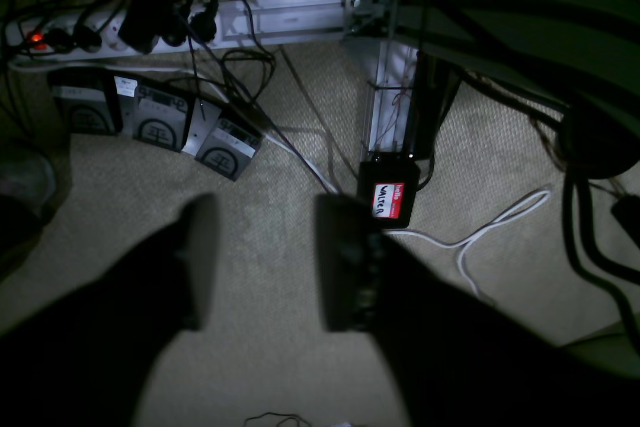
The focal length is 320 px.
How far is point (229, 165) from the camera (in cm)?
59.3
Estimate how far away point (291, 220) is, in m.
0.685
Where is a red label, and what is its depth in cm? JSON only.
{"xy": [387, 198], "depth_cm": 56.4}
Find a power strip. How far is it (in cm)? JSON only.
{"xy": [112, 37], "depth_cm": 43.4}
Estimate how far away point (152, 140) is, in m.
0.574
